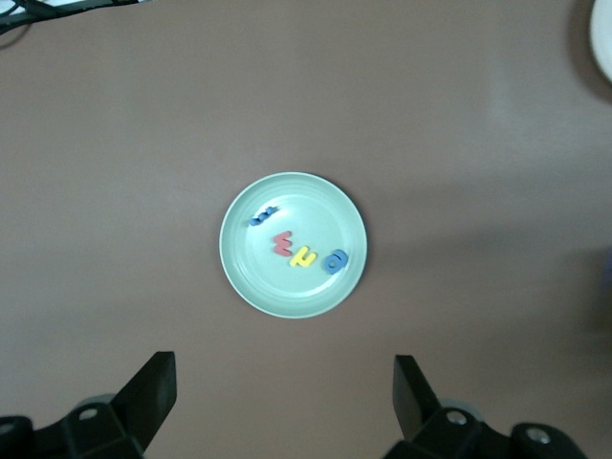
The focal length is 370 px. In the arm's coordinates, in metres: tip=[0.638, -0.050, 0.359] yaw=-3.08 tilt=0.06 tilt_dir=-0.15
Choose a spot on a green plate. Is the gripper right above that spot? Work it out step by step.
Green plate: at (288, 292)
Going straight down, the gripper lands at: (317, 258)
Offset right in the image ≈ -0.042 m
Offset up in the image ≈ -0.048 m
Image right, in the arm's axes = (cos(yaw), sin(yaw)) = (cos(-3.08), sin(-3.08)) = (-0.998, -0.062)
Image up, in the arm's axes = (-sin(yaw), cos(yaw)) = (0.062, -0.998)
Move = offset right × image right + offset up × image up = -0.042 × (-0.998, -0.062) + (-0.048) × (0.062, -0.998) = (0.039, 0.051) m
New position = tip + move = (0.638, -0.050) + (0.039, 0.051) = (0.677, 0.001) m
Distance to move = √(0.039² + 0.051²) = 0.064 m
Lined up (within 0.02 m)? 0.064 ≥ 0.02, so no
